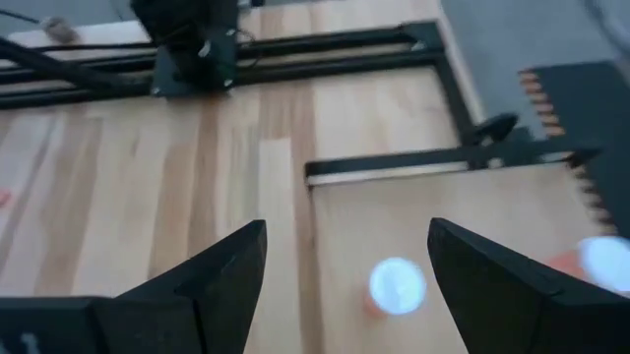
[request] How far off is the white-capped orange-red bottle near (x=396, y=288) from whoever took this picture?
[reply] The estimated depth of the white-capped orange-red bottle near (x=396, y=288) from the camera is 15.1 centimetres.
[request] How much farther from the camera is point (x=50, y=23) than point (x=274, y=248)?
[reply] The depth of point (x=50, y=23) minus the depth of point (x=274, y=248) comes out to 14.6 centimetres.
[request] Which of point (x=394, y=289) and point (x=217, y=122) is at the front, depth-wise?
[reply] Measured from the camera, the closer of point (x=394, y=289) and point (x=217, y=122) is point (x=394, y=289).
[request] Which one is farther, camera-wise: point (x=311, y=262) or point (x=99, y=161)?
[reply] Of the pair point (x=311, y=262) and point (x=99, y=161), the one farther out is point (x=99, y=161).
